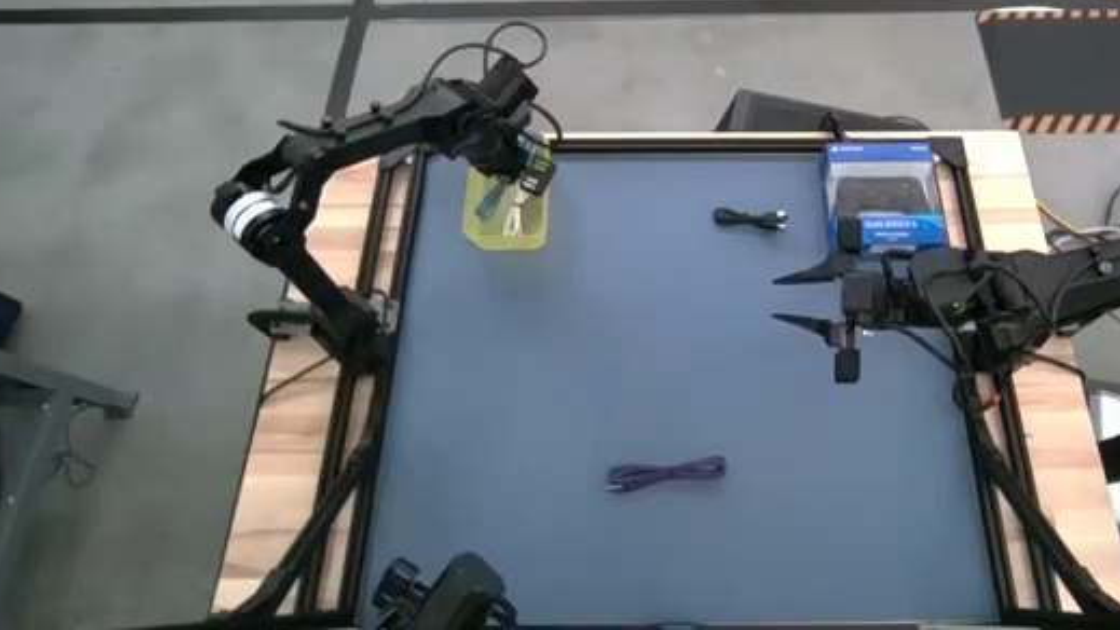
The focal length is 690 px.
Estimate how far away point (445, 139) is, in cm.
83.1
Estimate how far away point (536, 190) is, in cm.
98.8
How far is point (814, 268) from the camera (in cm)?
77.8
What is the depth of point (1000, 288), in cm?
73.1
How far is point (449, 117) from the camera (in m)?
0.813
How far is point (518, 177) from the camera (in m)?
0.990
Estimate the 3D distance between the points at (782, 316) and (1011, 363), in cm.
36.5
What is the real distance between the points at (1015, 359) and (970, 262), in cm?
32.1
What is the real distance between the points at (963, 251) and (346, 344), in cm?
76.8
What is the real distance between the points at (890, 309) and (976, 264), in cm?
9.8
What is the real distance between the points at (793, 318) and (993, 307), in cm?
20.5
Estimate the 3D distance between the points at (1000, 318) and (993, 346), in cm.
23.3
